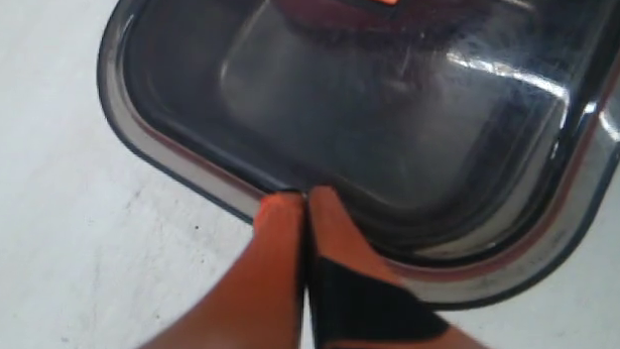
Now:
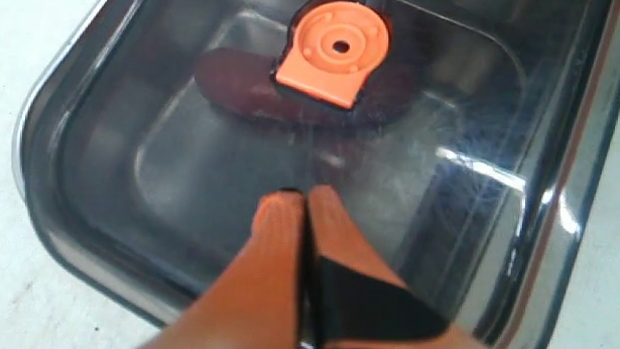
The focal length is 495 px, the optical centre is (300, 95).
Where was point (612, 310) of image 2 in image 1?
out of view
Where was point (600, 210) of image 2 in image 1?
out of view
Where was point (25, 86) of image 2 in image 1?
hidden
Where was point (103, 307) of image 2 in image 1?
[199, 208]
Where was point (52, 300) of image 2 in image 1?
[158, 204]
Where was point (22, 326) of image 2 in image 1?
[135, 226]
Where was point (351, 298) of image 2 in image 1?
on the gripper
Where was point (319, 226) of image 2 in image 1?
on the gripper
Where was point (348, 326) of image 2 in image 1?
on the gripper
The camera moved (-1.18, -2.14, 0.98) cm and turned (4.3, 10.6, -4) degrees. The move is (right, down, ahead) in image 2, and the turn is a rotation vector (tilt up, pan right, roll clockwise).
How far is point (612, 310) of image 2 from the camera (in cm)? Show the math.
Same point in image 1: out of view, so can't triangulate
Depth ≈ 18.5 cm
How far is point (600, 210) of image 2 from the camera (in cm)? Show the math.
Same point in image 1: out of view, so can't triangulate
Depth ≈ 19.8 cm
